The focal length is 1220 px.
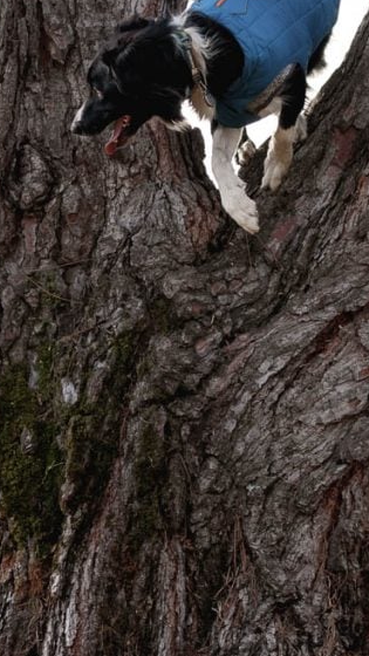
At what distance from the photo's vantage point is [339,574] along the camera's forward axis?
3940 mm

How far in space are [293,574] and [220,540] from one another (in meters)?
0.26

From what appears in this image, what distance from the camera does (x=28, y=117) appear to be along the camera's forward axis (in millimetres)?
4403

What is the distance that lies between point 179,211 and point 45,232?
1.60ft

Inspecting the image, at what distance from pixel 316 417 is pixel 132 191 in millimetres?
1089

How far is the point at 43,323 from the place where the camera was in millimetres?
4278

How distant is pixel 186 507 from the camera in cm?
399

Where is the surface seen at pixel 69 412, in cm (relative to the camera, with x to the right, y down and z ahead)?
(-38, 28, 413)

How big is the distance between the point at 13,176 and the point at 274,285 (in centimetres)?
105

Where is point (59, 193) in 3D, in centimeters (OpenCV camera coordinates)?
(-45, -48, 437)

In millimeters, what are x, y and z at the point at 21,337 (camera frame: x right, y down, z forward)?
(-569, 34, 4296)

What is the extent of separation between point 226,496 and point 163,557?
0.28 m

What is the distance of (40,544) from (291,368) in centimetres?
102

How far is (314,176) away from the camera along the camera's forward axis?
4146 millimetres

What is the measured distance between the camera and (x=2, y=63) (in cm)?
435

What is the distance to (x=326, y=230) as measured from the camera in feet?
13.3

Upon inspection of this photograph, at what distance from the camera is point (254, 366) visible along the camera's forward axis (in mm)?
3955

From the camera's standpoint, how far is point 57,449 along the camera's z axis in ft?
13.6
